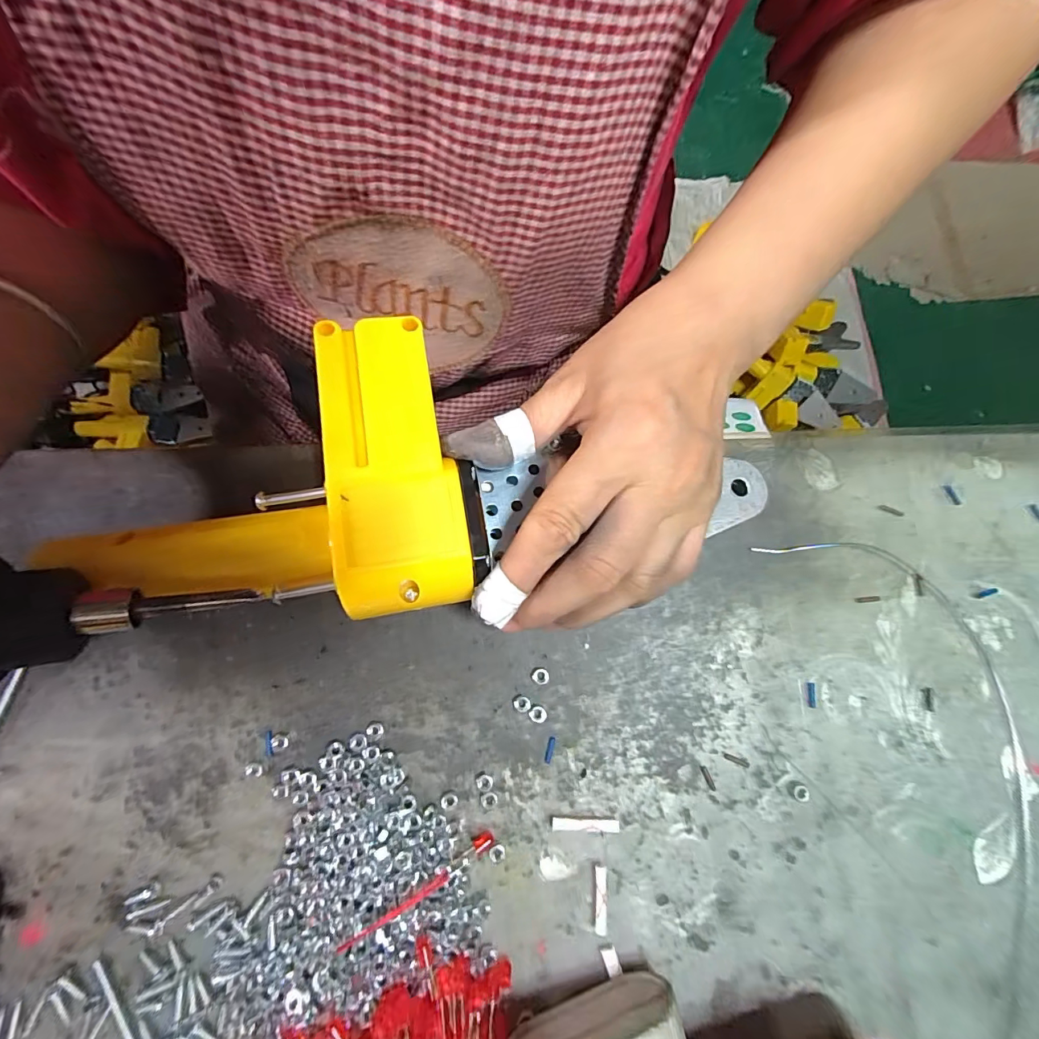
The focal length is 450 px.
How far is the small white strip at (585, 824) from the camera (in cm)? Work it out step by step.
Edge pixels: (550, 823), (620, 826)
Physical size ≈ 2.9 cm
Size in the image = √((620 − 550)² + (826 − 823)²) = 70 px
Depth = focal length × physical size ÷ size in the image = 450 × 2.9 ÷ 70 = 18.6 cm
